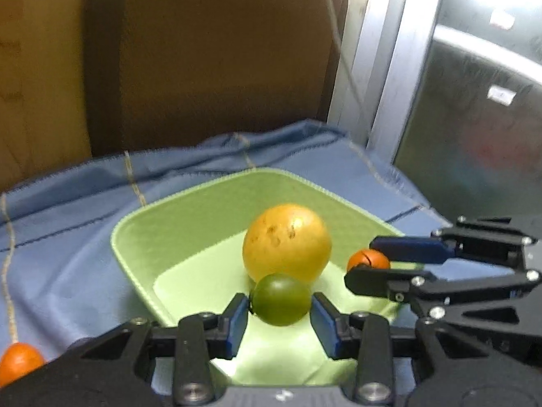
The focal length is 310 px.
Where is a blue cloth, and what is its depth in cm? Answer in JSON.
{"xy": [49, 259], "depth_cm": 21.0}
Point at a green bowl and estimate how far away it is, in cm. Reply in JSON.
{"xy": [176, 209], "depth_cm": 22.6}
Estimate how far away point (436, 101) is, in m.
0.42
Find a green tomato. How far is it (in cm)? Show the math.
Location: (281, 298)
Edges: (272, 325), (288, 276)
Apparent span = sqrt((288 - 272)**2 + (325 - 276)**2) = 52 px
True span ~ 2.4 cm
Distance = focal length * true span / apparent span = 310 * 2.4 / 52 = 14.3 cm
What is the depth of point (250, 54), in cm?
35.4
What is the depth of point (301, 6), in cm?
34.5
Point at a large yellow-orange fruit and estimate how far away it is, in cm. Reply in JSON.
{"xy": [288, 244], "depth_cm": 20.3}
